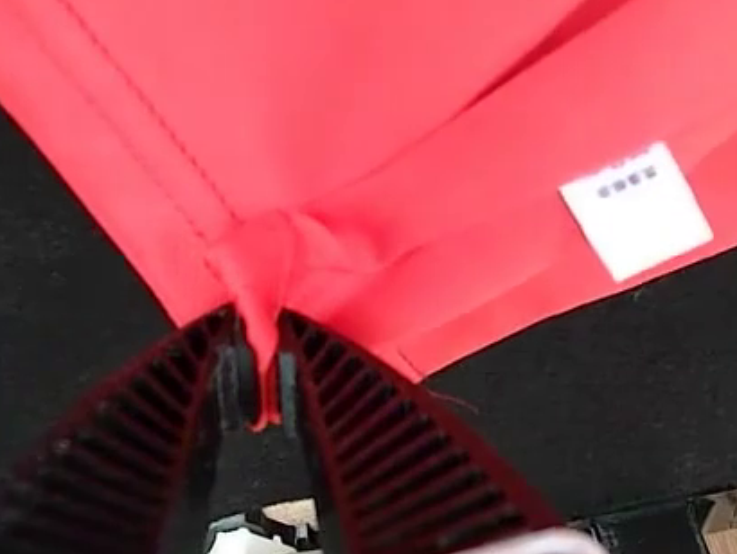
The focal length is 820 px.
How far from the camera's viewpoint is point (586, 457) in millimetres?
247

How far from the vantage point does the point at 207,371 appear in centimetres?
11.4

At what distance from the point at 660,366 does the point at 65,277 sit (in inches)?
5.89

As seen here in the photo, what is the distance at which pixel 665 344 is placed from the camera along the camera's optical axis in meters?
0.21

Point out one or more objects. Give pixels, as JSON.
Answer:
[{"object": "white label", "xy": [635, 204]}]

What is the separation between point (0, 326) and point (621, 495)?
187 mm

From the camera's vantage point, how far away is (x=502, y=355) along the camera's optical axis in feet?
0.70

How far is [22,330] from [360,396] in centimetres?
11.7

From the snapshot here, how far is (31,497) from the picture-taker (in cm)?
8.7

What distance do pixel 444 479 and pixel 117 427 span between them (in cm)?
4.0

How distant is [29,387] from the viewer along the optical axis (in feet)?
0.69

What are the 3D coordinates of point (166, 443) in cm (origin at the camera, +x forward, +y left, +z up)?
(10.0, 2.4, -2.0)

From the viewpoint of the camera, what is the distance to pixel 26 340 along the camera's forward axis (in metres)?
0.20

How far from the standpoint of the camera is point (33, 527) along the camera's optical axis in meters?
0.08

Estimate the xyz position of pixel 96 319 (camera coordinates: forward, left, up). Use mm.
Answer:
(194, 65, -10)

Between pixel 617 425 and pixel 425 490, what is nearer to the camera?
pixel 425 490
